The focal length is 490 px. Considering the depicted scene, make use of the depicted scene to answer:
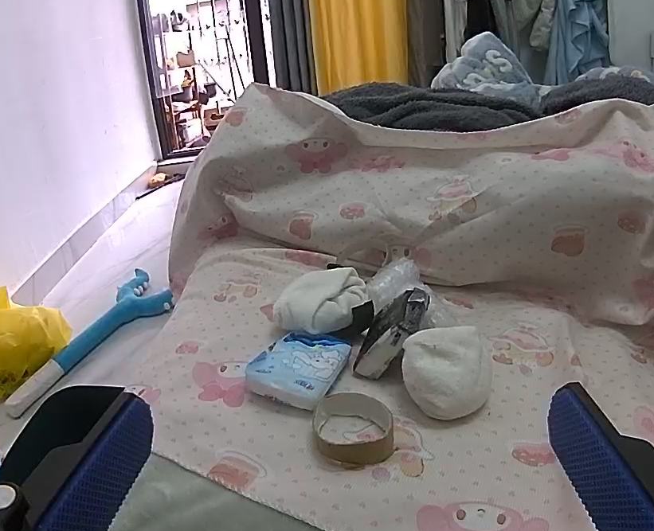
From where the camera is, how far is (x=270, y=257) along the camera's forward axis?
0.537 metres

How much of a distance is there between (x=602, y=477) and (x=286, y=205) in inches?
19.40

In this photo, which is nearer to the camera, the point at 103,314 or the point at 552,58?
the point at 103,314

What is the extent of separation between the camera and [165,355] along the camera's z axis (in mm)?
399

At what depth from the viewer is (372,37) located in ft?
6.570

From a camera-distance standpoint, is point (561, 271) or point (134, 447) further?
point (561, 271)

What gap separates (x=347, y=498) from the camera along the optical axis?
9.97 inches

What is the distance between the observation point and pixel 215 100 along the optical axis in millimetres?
3392

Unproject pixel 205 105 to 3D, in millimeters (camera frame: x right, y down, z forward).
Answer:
(-871, -1124, 3265)

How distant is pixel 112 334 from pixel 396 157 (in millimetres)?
1011

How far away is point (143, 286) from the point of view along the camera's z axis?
1.424 meters

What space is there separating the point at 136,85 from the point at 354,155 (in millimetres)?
2113

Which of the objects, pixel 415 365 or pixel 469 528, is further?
pixel 415 365

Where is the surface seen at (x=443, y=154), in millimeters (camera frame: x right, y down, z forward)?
(120, -115, 489)

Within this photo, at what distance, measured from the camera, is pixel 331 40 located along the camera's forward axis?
1.998 metres

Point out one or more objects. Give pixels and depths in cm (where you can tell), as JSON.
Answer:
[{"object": "cardboard tape ring", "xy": [354, 428]}, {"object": "white crumpled wad", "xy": [323, 307], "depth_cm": 37.2}, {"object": "black wrapper", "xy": [392, 333], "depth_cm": 32.8}, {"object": "blue tissue pack", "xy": [297, 368], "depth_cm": 33.8}, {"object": "white ball", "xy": [444, 372], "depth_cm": 29.7}, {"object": "pink-patterned bed sheet", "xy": [509, 470], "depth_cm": 26.2}]

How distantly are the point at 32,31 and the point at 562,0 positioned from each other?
2.099m

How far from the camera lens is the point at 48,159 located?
1.522 m
